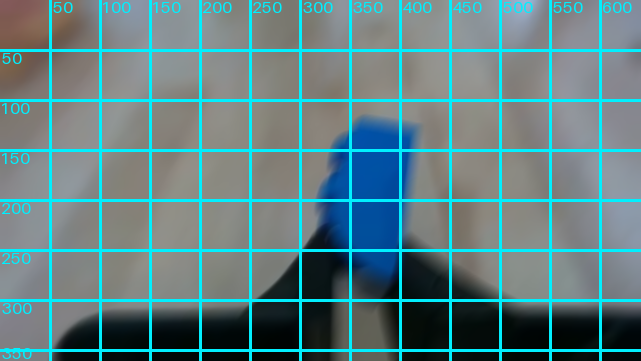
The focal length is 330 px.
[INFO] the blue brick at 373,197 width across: 0.025 metres
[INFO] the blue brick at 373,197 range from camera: 0.093 metres
